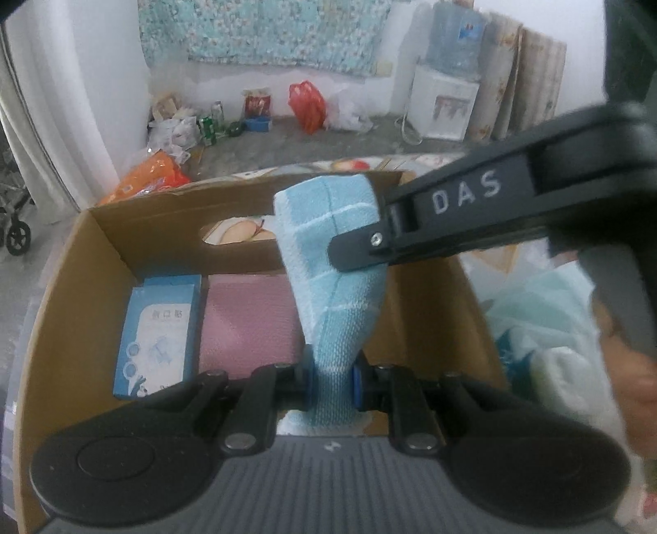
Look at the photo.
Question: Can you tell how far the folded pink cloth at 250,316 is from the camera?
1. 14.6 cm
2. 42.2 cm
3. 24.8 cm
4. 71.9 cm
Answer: 3

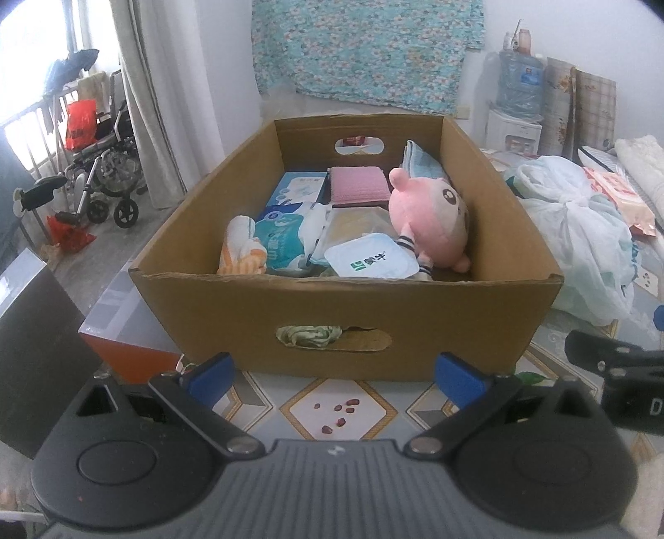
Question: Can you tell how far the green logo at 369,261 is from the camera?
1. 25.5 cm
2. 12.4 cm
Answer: 1

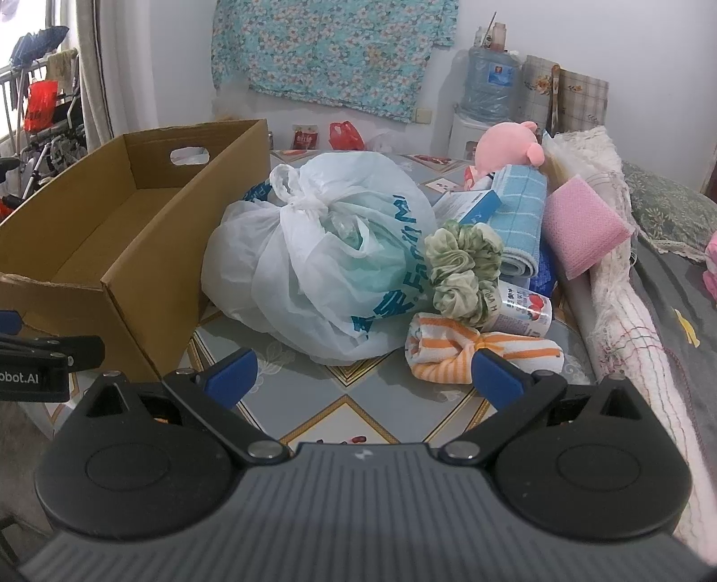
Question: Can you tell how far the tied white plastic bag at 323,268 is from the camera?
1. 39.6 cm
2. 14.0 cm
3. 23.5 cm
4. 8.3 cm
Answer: 3

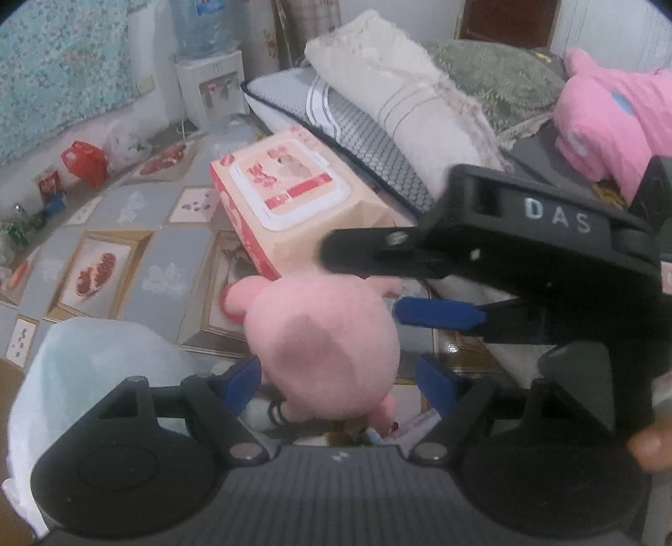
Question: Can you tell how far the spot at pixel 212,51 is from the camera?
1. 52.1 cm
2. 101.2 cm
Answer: 2

